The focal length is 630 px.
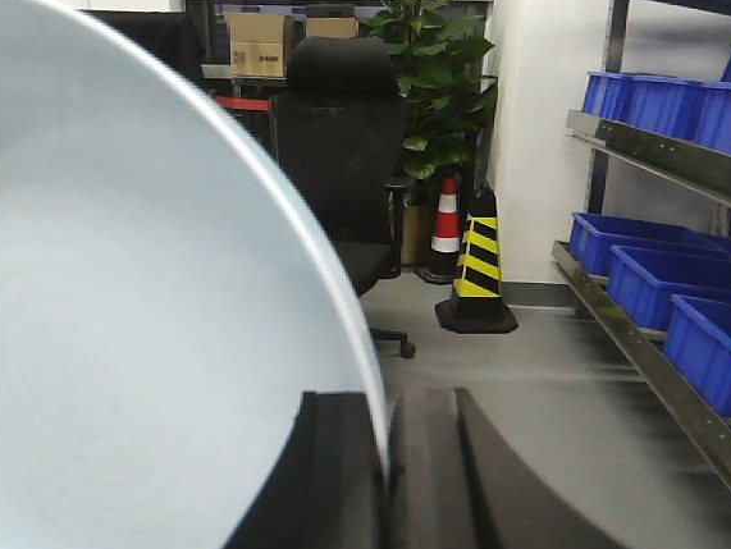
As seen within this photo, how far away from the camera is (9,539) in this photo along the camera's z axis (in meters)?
0.165

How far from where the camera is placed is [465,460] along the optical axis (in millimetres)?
93

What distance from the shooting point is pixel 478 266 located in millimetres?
2712

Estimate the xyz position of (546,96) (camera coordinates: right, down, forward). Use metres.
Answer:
(0.762, -0.754, 2.716)

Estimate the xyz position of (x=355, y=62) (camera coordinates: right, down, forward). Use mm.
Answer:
(-36, -743, 2247)

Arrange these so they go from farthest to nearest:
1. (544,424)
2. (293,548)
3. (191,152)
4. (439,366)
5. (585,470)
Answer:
1. (439,366)
2. (544,424)
3. (585,470)
4. (191,152)
5. (293,548)

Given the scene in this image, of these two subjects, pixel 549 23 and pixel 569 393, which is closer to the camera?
pixel 569 393

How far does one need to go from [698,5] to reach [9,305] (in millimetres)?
2672

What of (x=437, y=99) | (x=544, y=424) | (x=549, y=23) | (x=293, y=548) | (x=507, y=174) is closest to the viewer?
(x=293, y=548)

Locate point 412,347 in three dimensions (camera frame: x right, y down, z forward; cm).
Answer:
(18.1, 27.8, 248.2)

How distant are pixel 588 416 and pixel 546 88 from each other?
1.382 metres

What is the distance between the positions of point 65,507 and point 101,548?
0.56 inches

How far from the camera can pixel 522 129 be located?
2772mm

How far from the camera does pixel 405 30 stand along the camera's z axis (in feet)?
10.037

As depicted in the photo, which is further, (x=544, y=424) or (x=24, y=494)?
(x=544, y=424)

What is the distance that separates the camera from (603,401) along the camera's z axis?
7.204 ft

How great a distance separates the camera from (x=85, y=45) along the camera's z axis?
120 mm

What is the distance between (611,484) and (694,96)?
3.428 feet

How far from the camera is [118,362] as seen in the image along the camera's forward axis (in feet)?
0.520

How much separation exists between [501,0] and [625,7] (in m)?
0.895

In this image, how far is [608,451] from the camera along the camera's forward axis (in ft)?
6.330

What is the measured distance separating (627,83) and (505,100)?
0.955 metres
